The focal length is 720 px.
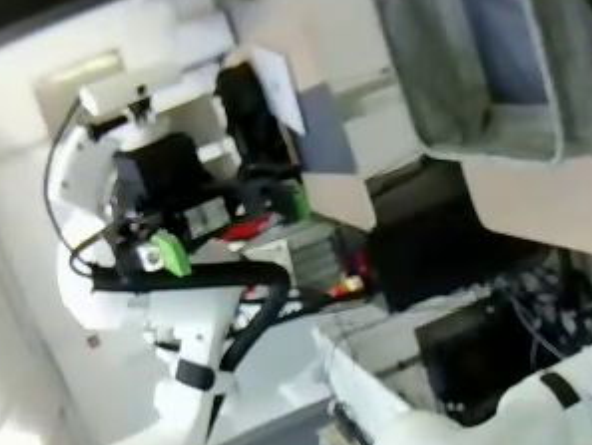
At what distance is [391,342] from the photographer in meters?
3.05

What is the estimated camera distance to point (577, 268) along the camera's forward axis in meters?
2.45

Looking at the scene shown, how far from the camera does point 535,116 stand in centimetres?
69.6

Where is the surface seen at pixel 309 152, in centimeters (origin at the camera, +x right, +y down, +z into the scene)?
(3.9, -20.6, 215.1)

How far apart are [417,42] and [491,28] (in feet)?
0.30

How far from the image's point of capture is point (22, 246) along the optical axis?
19.413ft

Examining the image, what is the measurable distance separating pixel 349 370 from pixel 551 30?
209.9cm

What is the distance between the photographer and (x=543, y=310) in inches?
109.04

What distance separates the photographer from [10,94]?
19.097 feet

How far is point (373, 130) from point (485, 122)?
1.10 m

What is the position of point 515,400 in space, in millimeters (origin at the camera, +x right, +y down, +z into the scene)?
(241, 192, 763)

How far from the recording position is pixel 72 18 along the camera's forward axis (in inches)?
232.33

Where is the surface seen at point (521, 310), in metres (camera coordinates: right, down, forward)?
(0.911, 0.344, 2.856)

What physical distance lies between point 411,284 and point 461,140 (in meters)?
1.09

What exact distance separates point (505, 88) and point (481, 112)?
0.05 m

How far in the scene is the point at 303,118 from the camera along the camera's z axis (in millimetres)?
2082

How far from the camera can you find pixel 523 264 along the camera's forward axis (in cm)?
208.9
